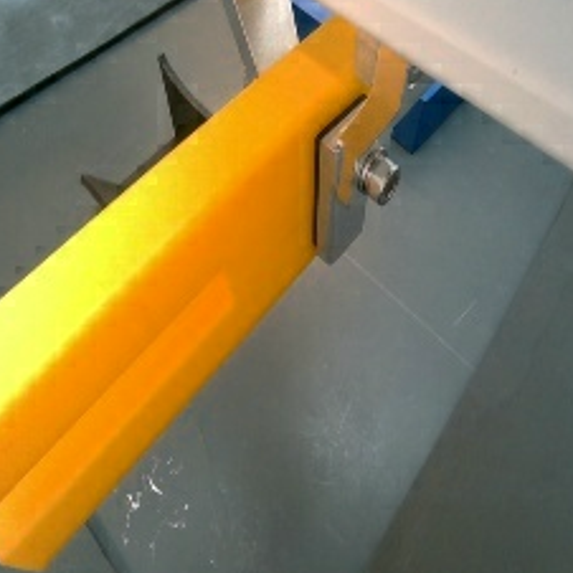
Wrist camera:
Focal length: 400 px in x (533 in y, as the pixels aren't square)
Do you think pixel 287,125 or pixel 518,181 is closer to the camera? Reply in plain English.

The nearer to the camera, of pixel 287,125 and pixel 518,181, is pixel 287,125.

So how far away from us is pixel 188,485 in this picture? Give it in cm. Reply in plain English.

From the viewpoint of this photo, pixel 188,485 is 27.3 cm away.

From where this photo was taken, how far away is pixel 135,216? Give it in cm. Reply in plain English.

In camera coordinates, pixel 135,216 has a depth of 10.7 cm.

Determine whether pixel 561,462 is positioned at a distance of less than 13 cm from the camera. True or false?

False.

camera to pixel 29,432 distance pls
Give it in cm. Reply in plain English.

The estimated depth of pixel 29,432 from the camera is 9.5 cm.

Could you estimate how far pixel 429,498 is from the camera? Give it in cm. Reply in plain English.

In this image, the depth of pixel 429,498 is roughly 24.8 cm.

